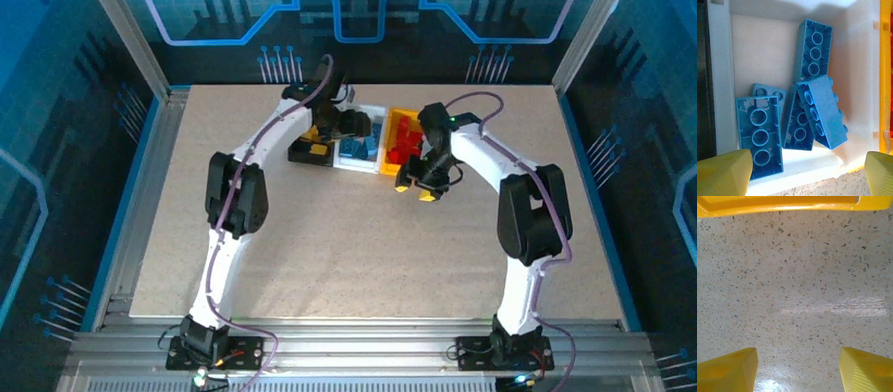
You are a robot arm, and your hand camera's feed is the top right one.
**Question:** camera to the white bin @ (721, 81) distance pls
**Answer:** 91 millimeters

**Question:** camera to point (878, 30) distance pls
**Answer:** 125 millimeters

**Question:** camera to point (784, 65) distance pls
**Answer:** 168 millimeters

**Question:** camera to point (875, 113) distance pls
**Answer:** 130 millimeters

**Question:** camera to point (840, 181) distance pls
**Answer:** 217 millimeters

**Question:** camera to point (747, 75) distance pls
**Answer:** 160 millimeters

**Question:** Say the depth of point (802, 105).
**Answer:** 159 millimeters

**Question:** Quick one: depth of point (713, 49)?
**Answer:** 90 millimeters

